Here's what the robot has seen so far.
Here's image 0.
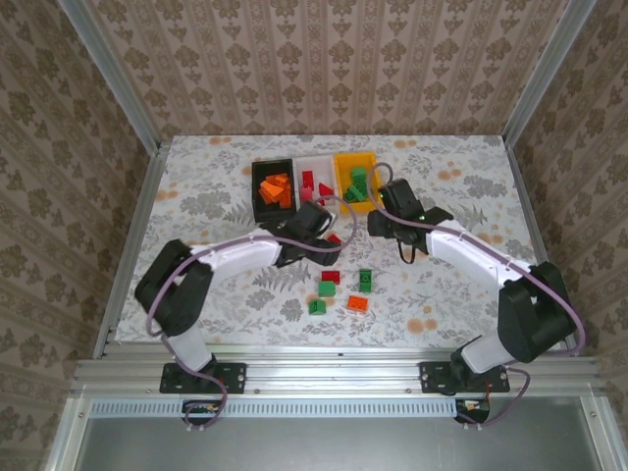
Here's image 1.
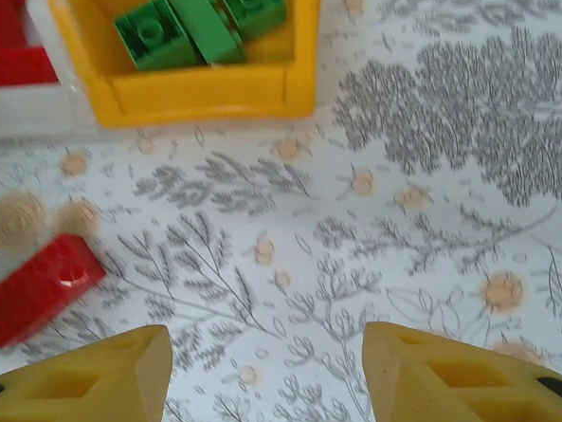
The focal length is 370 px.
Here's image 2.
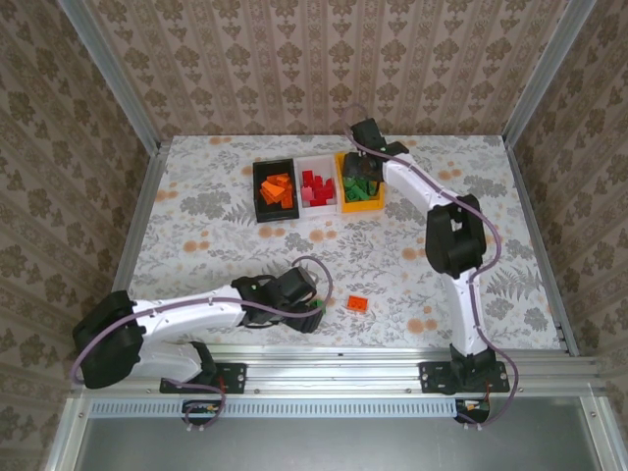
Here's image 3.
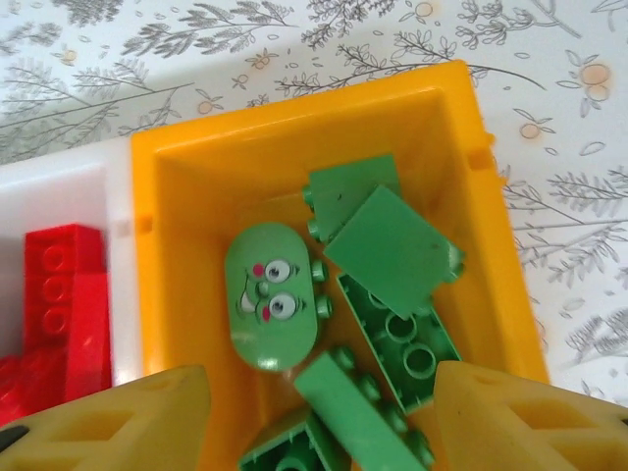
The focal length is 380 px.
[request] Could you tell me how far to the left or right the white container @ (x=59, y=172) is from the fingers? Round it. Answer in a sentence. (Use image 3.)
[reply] The TCP must translate sideways to align with the white container @ (x=59, y=172), by 10 cm to the left.
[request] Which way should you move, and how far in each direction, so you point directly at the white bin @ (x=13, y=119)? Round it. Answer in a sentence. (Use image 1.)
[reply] The sideways and vertical offset from the gripper's axis to the white bin @ (x=13, y=119) is 14 cm to the left and 3 cm up.
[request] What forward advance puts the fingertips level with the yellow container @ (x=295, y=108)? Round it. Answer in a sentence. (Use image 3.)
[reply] The yellow container @ (x=295, y=108) lies ahead of the gripper tips, along the gripper axis, by 7 cm.
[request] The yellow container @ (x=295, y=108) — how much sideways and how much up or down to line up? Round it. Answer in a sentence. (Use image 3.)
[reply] You point straight at the yellow container @ (x=295, y=108) after moving 1 cm to the left and 6 cm up.
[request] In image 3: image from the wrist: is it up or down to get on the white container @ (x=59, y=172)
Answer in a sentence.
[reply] Aiming the end effector at the white container @ (x=59, y=172) requires, in the camera image, a move up.
